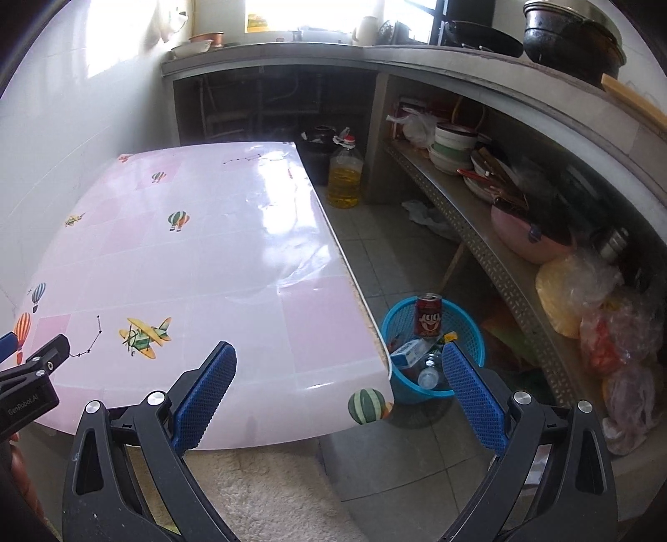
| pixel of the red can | <428, 315> |
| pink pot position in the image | <530, 234> |
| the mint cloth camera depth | Mint cloth not found. |
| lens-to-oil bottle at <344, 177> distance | 107.5 cm. |
